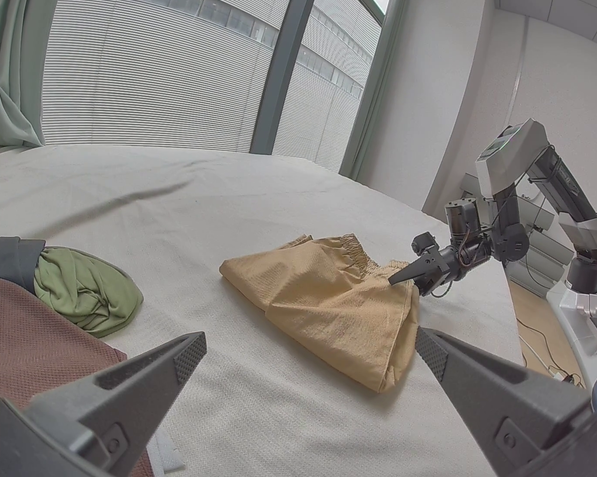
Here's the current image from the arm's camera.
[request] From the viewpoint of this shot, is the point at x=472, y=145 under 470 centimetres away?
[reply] yep
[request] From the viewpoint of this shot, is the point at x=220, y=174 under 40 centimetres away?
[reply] nope
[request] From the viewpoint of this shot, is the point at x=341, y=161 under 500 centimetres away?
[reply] yep
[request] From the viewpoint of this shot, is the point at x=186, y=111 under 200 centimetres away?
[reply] yep
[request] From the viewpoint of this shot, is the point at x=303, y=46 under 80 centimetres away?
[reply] nope
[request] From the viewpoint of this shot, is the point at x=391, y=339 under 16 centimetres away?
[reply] nope
